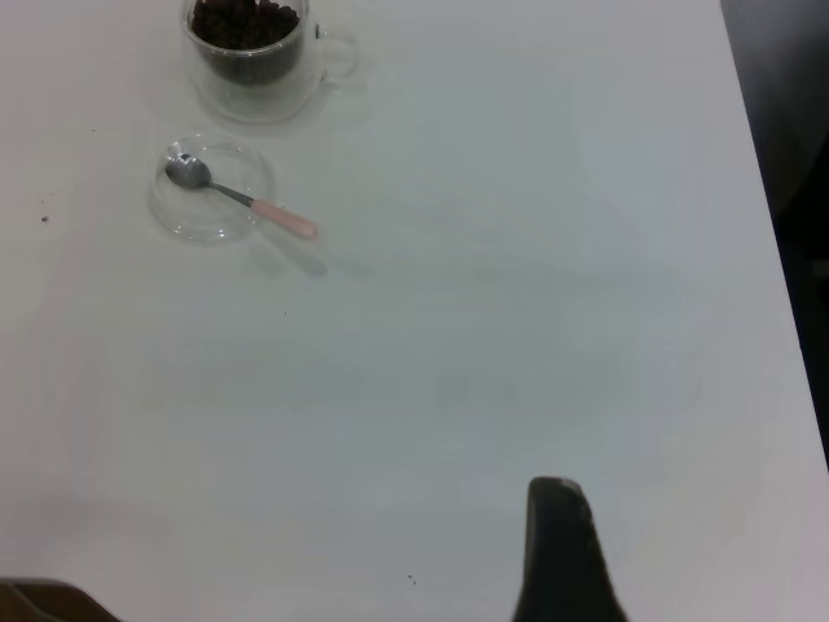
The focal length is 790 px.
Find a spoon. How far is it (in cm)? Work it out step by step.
Position in the image: (185, 169)
Edges: (168, 162), (316, 236)
Size in the image = sqrt((316 - 168)^2 + (236 - 162)^2) = 165 px
Actual size ≈ 11.9 cm
Depth = focal length * actual size / size in the image = 790 * 11.9 / 165 = 57.0 cm
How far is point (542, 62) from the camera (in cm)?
61.4
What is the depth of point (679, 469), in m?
0.47
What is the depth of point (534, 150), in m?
0.57
